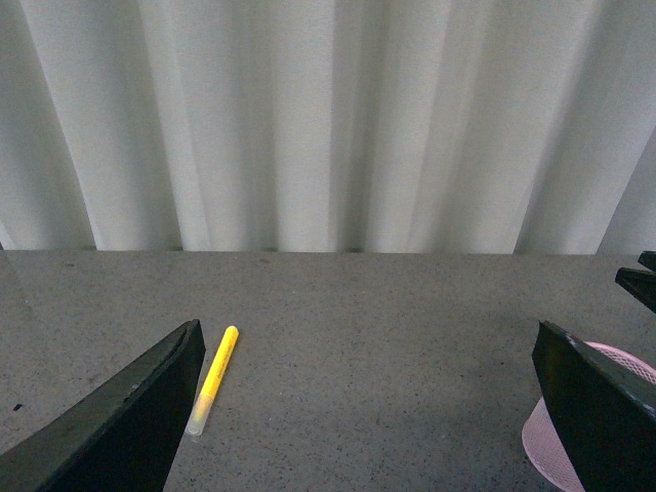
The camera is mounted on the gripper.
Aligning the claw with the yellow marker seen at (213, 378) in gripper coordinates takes 12.3 cm left and 24.6 cm down.
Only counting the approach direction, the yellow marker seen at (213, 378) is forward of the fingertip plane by 21.4 cm.
